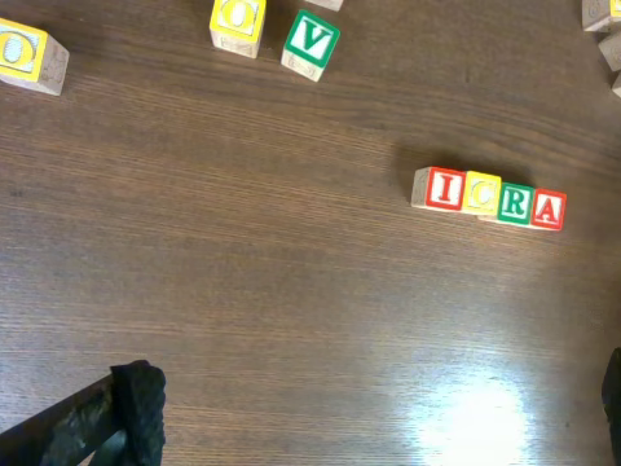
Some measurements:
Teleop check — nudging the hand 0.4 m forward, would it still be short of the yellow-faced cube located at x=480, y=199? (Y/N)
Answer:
N.
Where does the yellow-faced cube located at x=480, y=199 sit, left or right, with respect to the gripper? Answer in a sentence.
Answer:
To line up with the yellow-faced cube located at x=480, y=199, the gripper must shift right.
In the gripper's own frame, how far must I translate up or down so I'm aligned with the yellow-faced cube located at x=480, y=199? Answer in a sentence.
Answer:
The up/down move of the end effector in its own frame that lines it up with the yellow-faced cube located at x=480, y=199 is 0.046 m down.
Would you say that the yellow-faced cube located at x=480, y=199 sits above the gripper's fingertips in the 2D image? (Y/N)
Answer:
Y.
